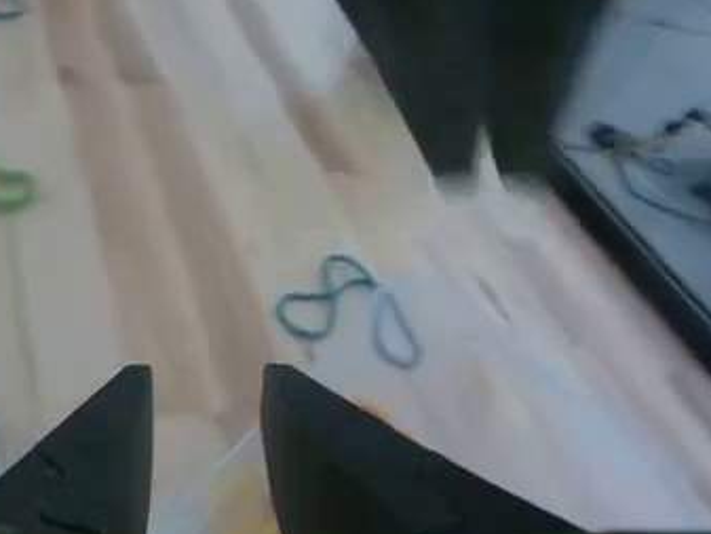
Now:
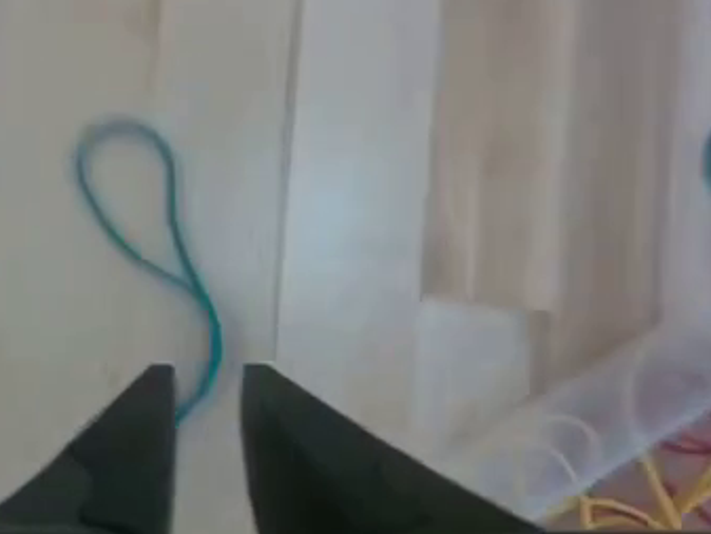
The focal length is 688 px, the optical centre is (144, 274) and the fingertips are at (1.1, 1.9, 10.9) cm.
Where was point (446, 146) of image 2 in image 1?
[127, 327]
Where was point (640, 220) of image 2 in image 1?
[258, 353]
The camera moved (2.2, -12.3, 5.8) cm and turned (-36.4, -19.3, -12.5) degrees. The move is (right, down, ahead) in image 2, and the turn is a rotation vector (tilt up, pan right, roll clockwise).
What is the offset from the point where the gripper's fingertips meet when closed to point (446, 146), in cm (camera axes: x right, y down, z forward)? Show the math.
In image 1: (127, 327)
Lens distortion: small
Corrected for the turn = (127, 327) rotated by (36.4, 19.3, 12.5) degrees = (436, -143)
Shift in y = -143 - 146 = -289 px
Pixels from centre = -143 - 274 = -417 px
Depth = (focal length * move down - pixels from centre * move ahead) / shift = (688 * (-12.3) - (-417) * 5.8) / (-289) = (-8462.4 - (-2418.6)) / (-289) = -6043.8 / (-289) = 20.9 cm
Right of the camera = (x - centre x) * depth / focal length = (446 - 144) * 20.9 / 688 = 9.2 cm
Down from the camera = (y - centre y) * depth / focal length = (146 - 274) * 20.9 / 688 = -3.9 cm
Offset = (right, down, depth) - fingertips = (9.2, -3.9, 20.9) - (1.1, 1.9, 10.9) = (8.1, -5.8, 10.0) cm
Would closing now pinch that exact spot? no
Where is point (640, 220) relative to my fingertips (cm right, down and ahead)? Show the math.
In image 1: (258, 353)
Lens distortion: small
Corrected for the turn = (258, 353) rotated by (36.4, 19.3, 12.5) degrees = (595, -79)
Shift in y = -79 - 220 = -299 px
Pixels from centre = -79 - 274 = -353 px
Depth = (focal length * move down - pixels from centre * move ahead) / shift = (688 * (-12.3) - (-353) * 5.8) / (-299) = (-8462.4 - (-2047.4)) / (-299) = -6415 / (-299) = 21.5 cm
Right of the camera ~ 15.7 cm
Down from the camera ~ -1.7 cm
Offset = (right, down, depth) - fingertips = (15.7, -1.7, 21.5) - (1.1, 1.9, 10.9) = (14.6, -3.6, 10.6) cm
Would closing now pinch that exact spot? no
